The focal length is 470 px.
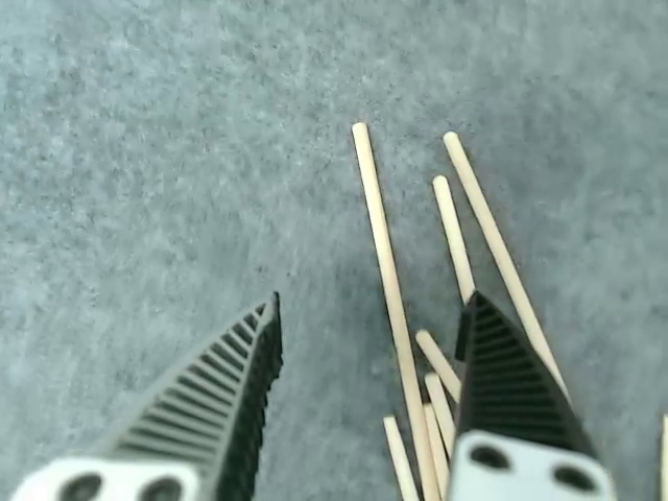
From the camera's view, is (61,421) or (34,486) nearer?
(34,486)

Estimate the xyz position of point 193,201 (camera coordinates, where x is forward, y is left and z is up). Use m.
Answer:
(0.183, 0.054, 0.020)

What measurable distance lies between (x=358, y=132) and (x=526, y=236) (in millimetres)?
82

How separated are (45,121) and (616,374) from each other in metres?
0.248

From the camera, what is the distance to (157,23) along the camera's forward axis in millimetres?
188

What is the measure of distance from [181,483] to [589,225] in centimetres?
19.0

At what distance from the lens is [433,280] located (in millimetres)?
191

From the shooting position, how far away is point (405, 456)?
7.12 inches

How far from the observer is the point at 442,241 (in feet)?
0.635

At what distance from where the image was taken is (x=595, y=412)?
0.193m

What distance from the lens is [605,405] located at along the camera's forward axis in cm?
19.4

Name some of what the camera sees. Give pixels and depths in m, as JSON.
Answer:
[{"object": "wooden chopsticks", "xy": [379, 230], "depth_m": 0.188}]

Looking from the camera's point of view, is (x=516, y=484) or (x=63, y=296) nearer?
(x=516, y=484)

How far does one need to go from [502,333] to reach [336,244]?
0.090 meters

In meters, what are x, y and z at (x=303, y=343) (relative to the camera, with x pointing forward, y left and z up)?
(0.183, 0.011, -0.036)

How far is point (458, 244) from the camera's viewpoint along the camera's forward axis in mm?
191

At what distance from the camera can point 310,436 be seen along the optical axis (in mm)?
180

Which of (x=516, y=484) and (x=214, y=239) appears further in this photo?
(x=214, y=239)
